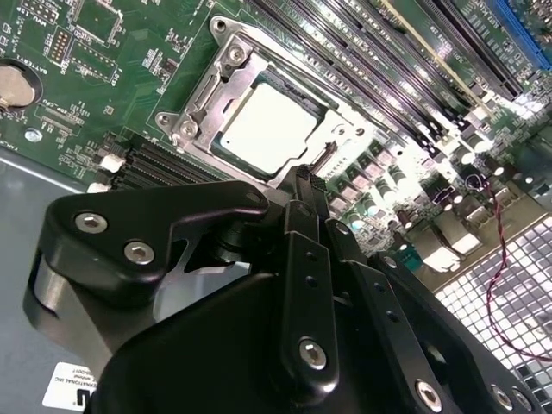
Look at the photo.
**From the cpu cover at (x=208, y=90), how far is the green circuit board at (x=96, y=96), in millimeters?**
57 mm

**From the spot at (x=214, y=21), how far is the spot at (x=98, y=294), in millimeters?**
133 mm

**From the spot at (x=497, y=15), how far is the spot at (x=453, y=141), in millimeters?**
62 mm

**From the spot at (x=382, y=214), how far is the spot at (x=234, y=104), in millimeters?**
130 mm

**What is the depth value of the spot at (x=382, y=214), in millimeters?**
240 mm

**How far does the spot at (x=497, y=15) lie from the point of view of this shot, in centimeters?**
16.6 cm

